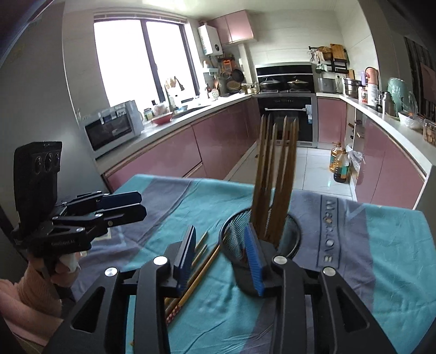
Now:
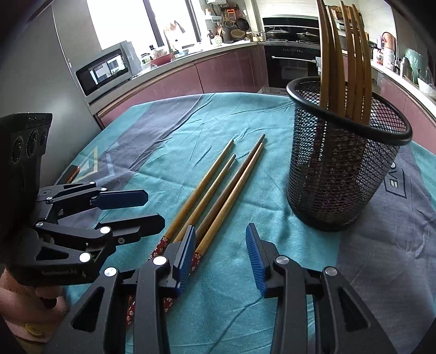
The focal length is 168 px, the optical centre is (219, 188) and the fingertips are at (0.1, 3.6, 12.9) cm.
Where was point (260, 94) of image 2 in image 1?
[234, 184]
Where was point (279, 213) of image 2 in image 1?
[227, 286]
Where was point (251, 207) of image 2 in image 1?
[212, 281]
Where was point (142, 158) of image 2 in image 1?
[146, 236]
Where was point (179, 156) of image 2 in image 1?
[172, 240]
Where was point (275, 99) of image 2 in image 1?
[244, 189]
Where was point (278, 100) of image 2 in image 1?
[247, 190]
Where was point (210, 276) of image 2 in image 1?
[186, 316]
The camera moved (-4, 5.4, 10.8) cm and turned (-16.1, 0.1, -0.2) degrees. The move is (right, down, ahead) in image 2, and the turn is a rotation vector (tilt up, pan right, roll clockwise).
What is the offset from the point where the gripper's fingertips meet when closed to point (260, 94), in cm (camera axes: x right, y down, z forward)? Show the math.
In image 1: (234, 184)
Lens distortion: too large to triangulate
Depth ≈ 26.7 cm
Right of the camera ≈ 7.6 cm
Down from the camera ≈ -17.2 cm
Offset = (right, down, depth) − fingertips = (7.6, -17.2, 26.7) − (0.1, 3.6, 12.9) = (7.5, -20.8, 13.8) cm
Between the fingers? no
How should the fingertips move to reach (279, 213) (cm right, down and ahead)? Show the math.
In image 1: (227, 286)
Lens distortion: noticeable, but triangulation still works here
With the camera's turn undone = (227, 286) rotated by (16.1, -0.1, 0.2) degrees = (226, 230)
Parallax in x = 226 − 279 = -53 px
Pixels from centre = 226 − 219 = 7 px
Depth = (focal length × move right − pixels from centre × move ahead) / parallax = (168 × (-4) − 7 × 10.8) / (-53) = (-672 − 75.6) / (-53) = -747.6 / (-53) = 14.1 cm
Right of the camera ≈ 5.4 cm
Down from the camera ≈ 2.2 cm
Offset = (right, down, depth) − fingertips = (5.4, 2.2, 14.1) − (0.1, 3.6, 12.9) = (5.3, -1.4, 1.2) cm
Between the fingers? no
